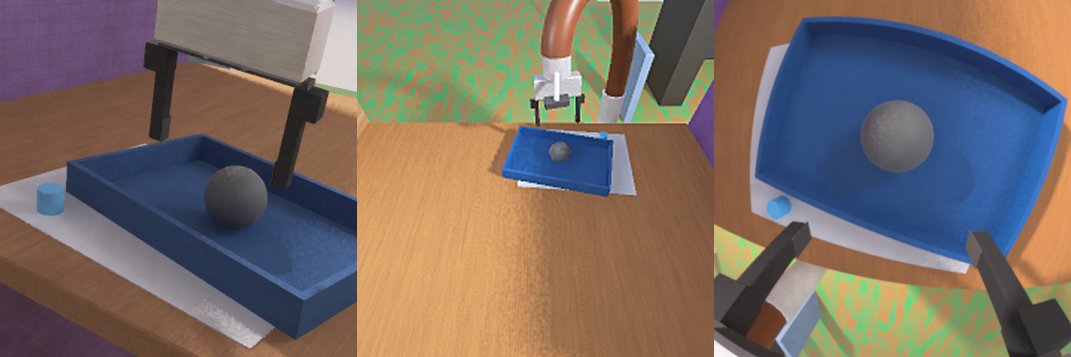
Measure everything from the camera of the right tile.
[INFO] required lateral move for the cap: left
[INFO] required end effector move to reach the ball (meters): right: 0.006, up: 0.062 and forward: 0.034
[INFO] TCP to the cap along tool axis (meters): 0.082
